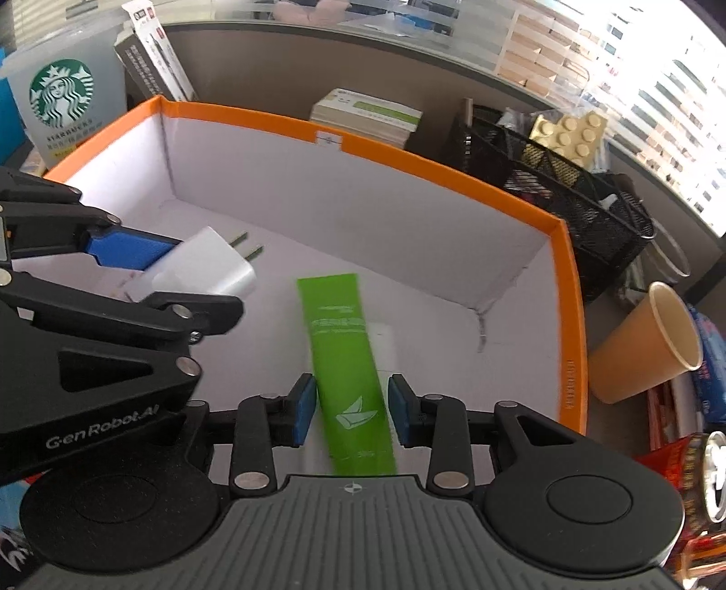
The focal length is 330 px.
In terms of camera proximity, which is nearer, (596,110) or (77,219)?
(77,219)

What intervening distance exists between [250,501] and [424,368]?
6.99 inches

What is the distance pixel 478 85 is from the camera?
251mm

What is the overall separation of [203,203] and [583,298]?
0.36 m

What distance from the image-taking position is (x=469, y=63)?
0.24 metres

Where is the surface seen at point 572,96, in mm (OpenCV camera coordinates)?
(212, -194, 225)

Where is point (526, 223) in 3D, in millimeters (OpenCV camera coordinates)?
(100, -44, 171)

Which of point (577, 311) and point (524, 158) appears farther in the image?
point (524, 158)

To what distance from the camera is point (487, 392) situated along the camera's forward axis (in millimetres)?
188

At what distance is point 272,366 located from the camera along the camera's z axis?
0.20m

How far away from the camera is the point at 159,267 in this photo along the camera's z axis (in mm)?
134

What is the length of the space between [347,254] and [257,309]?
76mm

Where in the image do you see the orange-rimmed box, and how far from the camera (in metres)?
[573, 336], 0.122 metres

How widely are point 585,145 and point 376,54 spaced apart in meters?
0.22

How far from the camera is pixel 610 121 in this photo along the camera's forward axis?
0.734ft

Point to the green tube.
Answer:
[350, 363]

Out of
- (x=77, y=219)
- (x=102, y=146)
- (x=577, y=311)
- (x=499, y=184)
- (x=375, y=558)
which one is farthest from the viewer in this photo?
(x=499, y=184)

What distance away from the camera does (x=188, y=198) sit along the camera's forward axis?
0.848ft

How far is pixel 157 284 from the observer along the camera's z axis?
0.424 ft
